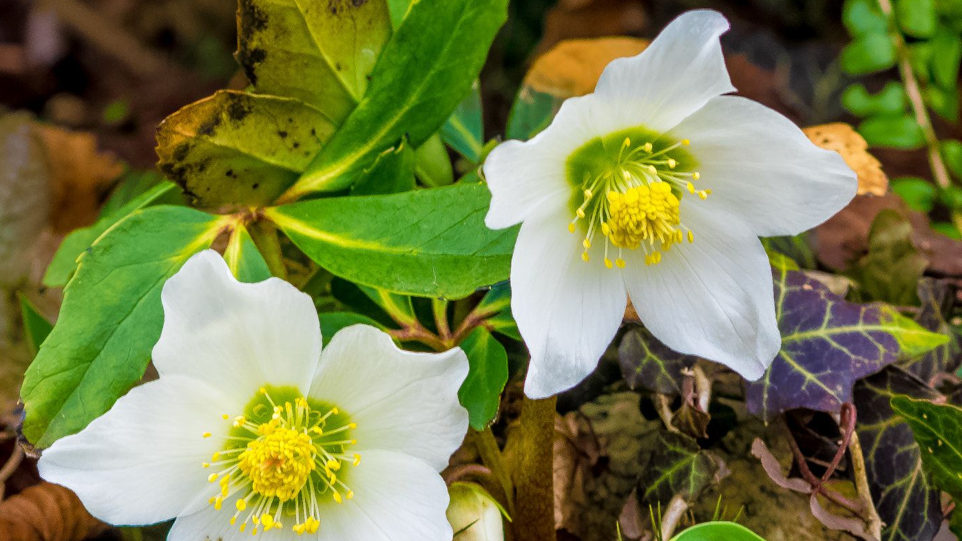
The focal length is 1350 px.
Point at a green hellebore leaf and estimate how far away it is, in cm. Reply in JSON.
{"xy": [423, 60], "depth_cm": 28.1}
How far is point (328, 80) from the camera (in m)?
0.286
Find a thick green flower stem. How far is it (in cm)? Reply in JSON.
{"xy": [533, 482], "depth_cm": 28.9}
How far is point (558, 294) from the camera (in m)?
0.257
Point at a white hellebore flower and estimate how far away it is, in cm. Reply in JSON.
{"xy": [275, 467], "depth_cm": 25.5}
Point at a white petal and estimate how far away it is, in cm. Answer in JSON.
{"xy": [562, 303], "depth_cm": 25.8}
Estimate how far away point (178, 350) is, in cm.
25.1
